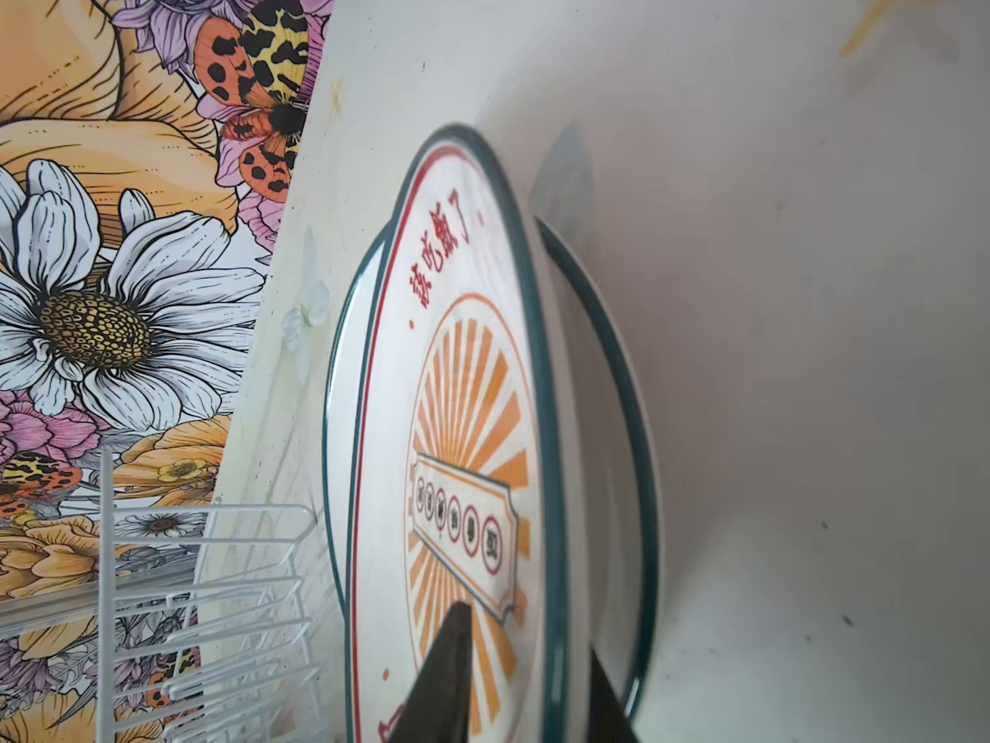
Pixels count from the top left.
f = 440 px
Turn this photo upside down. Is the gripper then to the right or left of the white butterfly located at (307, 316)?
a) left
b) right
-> a
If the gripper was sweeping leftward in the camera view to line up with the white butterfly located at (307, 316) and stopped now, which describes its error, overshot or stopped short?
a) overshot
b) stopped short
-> b
